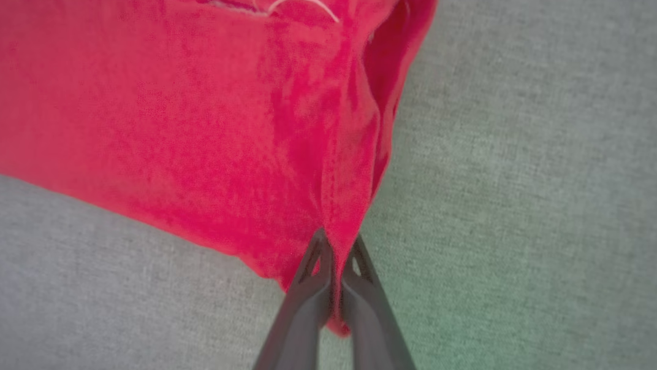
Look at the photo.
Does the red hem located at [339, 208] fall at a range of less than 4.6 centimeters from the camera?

No.

